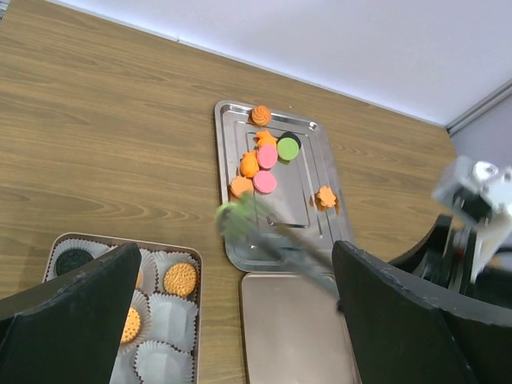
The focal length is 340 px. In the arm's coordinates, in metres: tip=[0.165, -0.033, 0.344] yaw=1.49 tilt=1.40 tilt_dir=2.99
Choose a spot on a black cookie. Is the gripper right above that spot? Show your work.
Black cookie: pixel (72, 259)
Going straight down, the gripper lands at: (145, 340)
Error right in the image ≈ -0.100 m
Error up in the image ≈ 0.089 m
Image right, in the arm's axes = (cos(yaw), sin(yaw)) = (cos(1.49), sin(1.49)) = (0.081, 0.997)
Image up, in the arm's axes = (-sin(yaw), cos(yaw)) = (-0.997, 0.081)
Move = error right × image right + error up × image up = -0.100 × (0.081, 0.997) + 0.089 × (-0.997, 0.081) = (-0.097, -0.092) m
Goal = tip + move = (0.165, -0.033) + (-0.097, -0.092) = (0.068, -0.125) m
Length of the move = √((-0.097)² + (-0.092)²) = 0.134 m
Lined up (within 0.02 m)? 0.134 ≥ 0.02, so no
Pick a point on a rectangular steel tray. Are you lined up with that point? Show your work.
Rectangular steel tray: pixel (108, 241)
Going straight down, the gripper lands at: (145, 340)
Error right in the image ≈ -0.062 m
Error up in the image ≈ 0.118 m
Image right, in the arm's axes = (cos(yaw), sin(yaw)) = (cos(1.49), sin(1.49)) = (0.081, 0.997)
Image up, in the arm's axes = (-sin(yaw), cos(yaw)) = (-0.997, 0.081)
Move = error right × image right + error up × image up = -0.062 × (0.081, 0.997) + 0.118 × (-0.997, 0.081) = (-0.123, -0.052) m
Goal = tip + move = (0.165, -0.033) + (-0.123, -0.052) = (0.042, -0.085) m
Length of the move = √((-0.123)² + (-0.052)²) = 0.134 m
Lined up (within 0.02 m)? 0.134 ≥ 0.02, so no
